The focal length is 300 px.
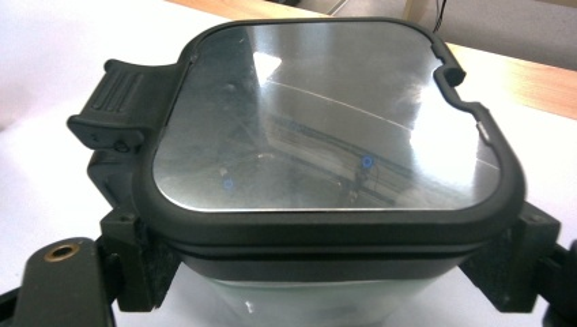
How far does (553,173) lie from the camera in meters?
0.160

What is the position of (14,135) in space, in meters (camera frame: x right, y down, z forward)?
(-0.177, -0.018, 0.191)

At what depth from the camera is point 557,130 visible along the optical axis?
180mm

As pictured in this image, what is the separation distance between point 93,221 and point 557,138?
0.267 meters

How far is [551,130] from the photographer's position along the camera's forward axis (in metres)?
0.181

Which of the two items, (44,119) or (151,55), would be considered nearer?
(44,119)

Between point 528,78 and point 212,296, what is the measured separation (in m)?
0.289

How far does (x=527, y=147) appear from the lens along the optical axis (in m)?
0.172

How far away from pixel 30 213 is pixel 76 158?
3.8cm

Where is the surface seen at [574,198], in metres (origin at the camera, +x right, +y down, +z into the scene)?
(0.146, 0.018, 0.150)

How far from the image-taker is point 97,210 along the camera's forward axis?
0.507 ft

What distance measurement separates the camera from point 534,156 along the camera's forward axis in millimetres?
168

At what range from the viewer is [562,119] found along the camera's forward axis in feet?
0.611

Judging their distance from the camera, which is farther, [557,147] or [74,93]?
[74,93]

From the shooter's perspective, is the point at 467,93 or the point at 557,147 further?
the point at 467,93

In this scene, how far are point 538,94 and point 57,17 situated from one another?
1.430 ft

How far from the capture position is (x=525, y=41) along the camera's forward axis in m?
1.474

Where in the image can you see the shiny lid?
(327,116)
